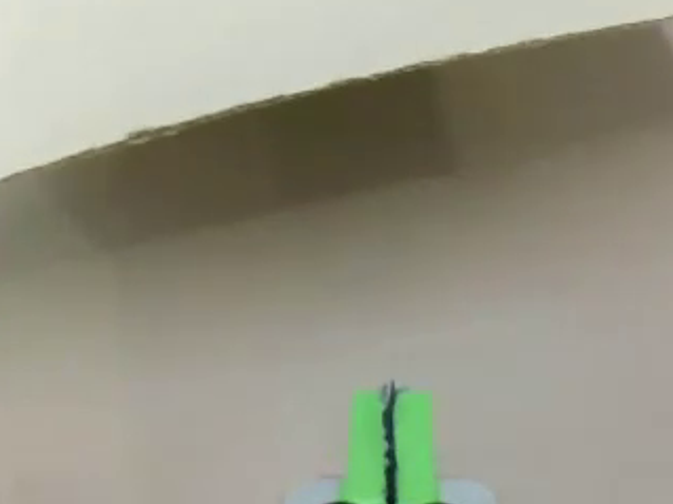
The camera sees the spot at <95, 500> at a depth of 281 millimeters.
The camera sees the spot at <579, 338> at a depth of 274 millimeters.
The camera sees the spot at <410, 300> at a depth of 294 millimeters.
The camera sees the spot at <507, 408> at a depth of 268 millimeters.
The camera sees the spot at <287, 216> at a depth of 320 millimeters.
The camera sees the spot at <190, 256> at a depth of 321 millimeters.
